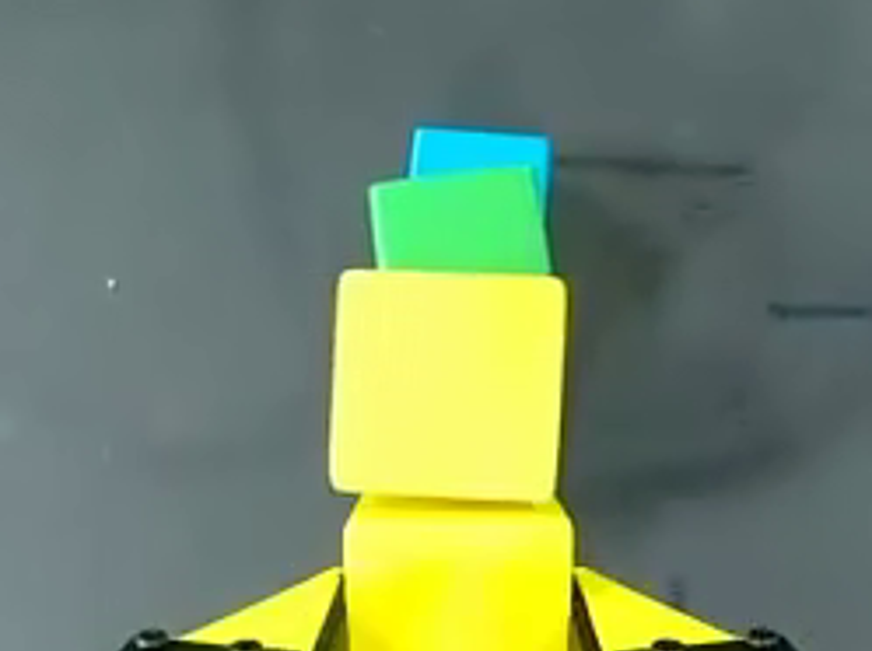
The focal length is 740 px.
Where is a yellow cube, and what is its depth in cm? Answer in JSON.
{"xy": [450, 355], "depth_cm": 9.6}
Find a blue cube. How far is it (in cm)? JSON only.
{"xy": [443, 145], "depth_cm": 16.0}
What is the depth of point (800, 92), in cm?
18.6
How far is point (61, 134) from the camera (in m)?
0.196
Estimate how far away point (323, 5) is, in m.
0.194
